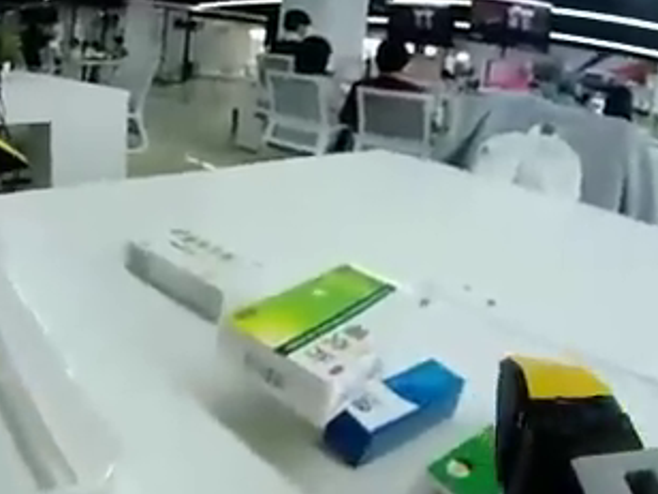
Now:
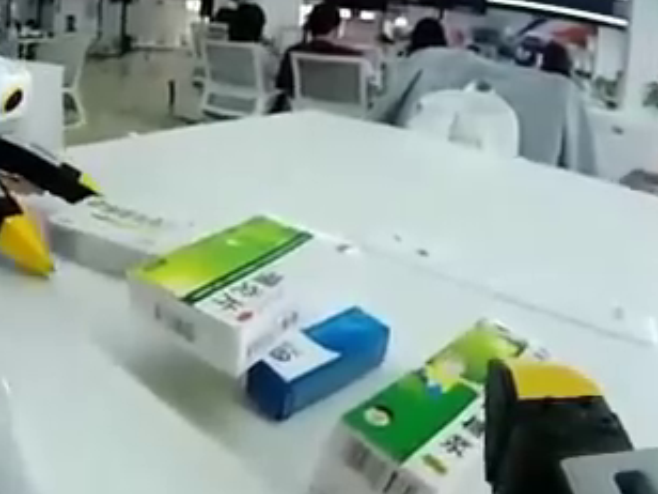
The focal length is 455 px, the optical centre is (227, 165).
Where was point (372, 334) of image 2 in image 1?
[448, 386]
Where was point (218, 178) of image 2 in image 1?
[292, 218]
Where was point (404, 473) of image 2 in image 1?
out of view
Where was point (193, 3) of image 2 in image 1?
[257, 32]
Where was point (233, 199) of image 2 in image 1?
[309, 240]
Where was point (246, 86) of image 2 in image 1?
[310, 119]
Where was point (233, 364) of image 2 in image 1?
[320, 414]
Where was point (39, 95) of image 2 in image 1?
[102, 117]
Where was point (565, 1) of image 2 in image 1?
[625, 37]
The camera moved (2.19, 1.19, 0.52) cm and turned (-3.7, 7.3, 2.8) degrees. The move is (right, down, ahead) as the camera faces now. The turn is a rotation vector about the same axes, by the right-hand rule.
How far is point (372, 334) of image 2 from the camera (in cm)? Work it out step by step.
Match in image 1: (448, 386)
Lens distortion: too large to triangulate
Depth ≈ 23.1 cm
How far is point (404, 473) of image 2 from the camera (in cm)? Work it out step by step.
Match in image 1: out of view, so can't triangulate
Depth ≈ 11.9 cm
